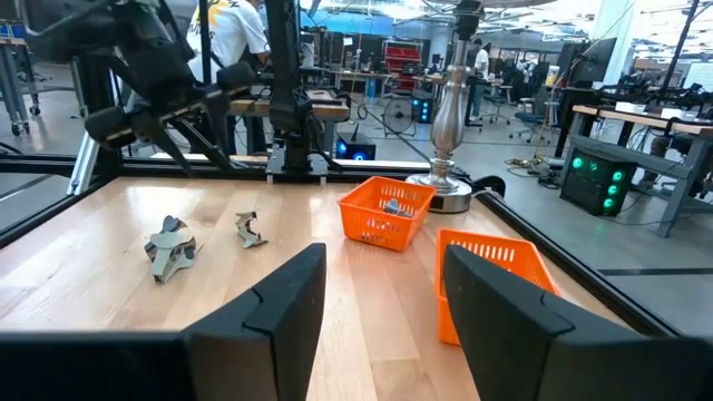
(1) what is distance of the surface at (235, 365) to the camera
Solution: That's 46 millimeters.
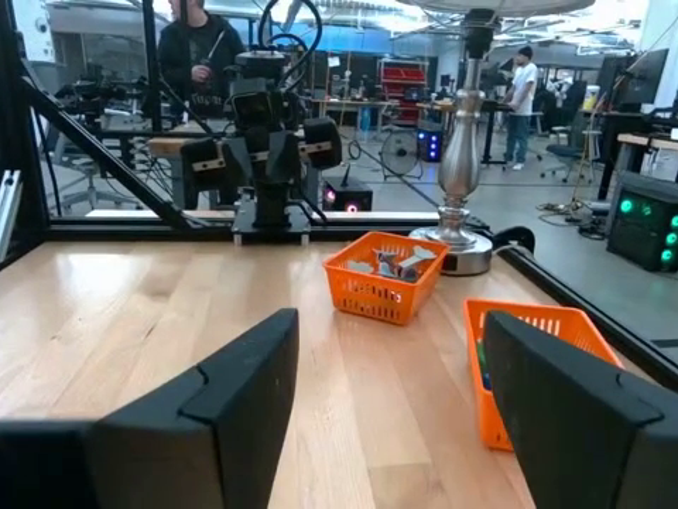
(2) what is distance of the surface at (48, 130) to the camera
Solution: That's 731 millimeters.
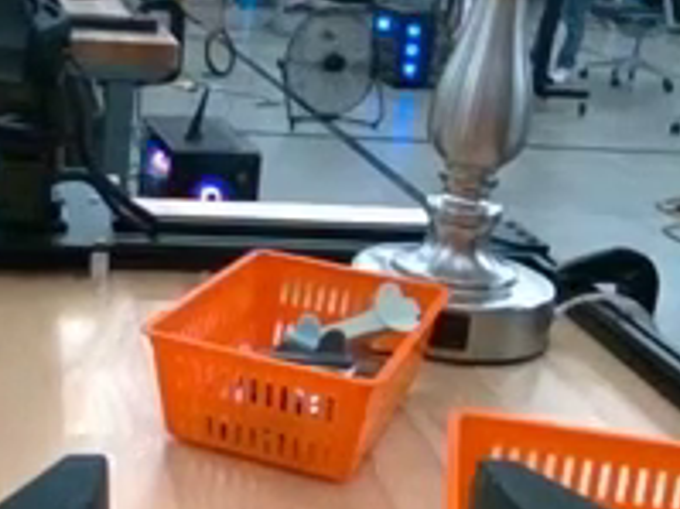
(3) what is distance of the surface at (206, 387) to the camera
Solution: That's 499 millimeters.
